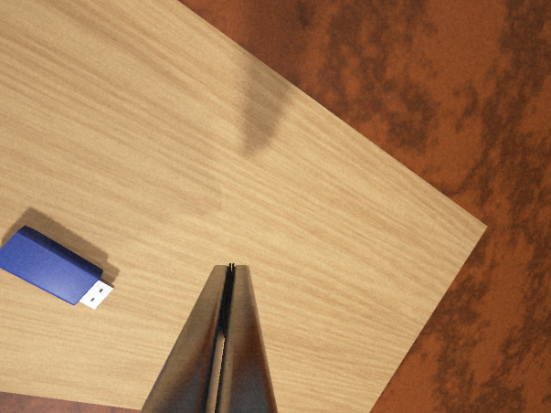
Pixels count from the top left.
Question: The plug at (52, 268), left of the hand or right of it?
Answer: Confirmed: left.

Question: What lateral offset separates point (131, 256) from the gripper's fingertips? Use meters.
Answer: That's 0.056 meters left.

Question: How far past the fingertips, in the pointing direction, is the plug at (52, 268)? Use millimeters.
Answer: About 13 millimeters.

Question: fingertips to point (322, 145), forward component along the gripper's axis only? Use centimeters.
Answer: Point (322, 145): 7.1 centimeters.

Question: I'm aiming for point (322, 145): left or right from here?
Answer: From what I can see, right.

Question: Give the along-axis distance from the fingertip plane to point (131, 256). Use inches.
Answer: 1.2 inches along the approach axis.

